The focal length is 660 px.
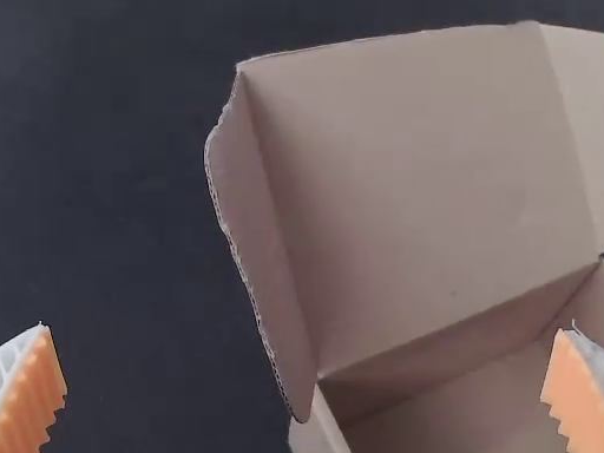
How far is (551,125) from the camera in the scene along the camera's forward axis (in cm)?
29.5

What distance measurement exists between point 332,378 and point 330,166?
8.5cm

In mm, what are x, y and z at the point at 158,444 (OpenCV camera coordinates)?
(-76, 114, 318)

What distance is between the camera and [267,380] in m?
0.349

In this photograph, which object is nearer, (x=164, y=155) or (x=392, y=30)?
(x=164, y=155)

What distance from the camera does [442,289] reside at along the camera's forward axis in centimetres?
27.0

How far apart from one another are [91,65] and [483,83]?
326 mm

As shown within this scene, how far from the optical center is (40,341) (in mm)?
117

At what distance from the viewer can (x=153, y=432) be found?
32.2 cm

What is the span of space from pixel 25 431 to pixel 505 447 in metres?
0.294

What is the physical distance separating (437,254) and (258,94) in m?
0.099

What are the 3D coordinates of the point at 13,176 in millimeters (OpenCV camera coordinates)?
(-200, -35, 409)

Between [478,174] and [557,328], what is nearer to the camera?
[478,174]

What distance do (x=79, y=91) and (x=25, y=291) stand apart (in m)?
0.175

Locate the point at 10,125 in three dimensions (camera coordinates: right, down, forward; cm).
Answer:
(-21.8, -7.6, 43.6)

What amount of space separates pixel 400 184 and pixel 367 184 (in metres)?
0.015

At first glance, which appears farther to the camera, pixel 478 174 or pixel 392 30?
pixel 392 30

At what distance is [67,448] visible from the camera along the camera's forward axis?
0.309m

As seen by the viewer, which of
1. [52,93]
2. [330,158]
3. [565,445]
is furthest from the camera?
[52,93]

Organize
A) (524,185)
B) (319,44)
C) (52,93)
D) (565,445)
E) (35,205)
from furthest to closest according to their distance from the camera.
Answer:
(319,44)
(52,93)
(35,205)
(565,445)
(524,185)

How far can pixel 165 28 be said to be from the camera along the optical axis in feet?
1.687

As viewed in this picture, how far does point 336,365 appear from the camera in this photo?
25.5cm

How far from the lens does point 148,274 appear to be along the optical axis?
37.8 cm
